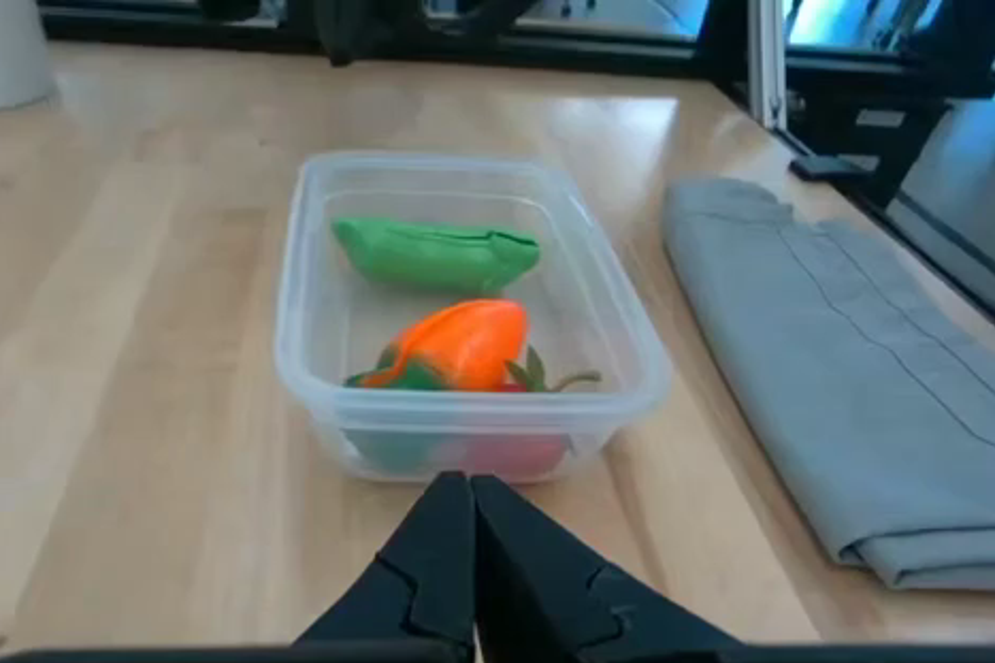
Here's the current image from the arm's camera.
1. how long the green pod in real life
About 8.6 cm
2. Let's figure out how wide the green pod is.
About 3.1 cm
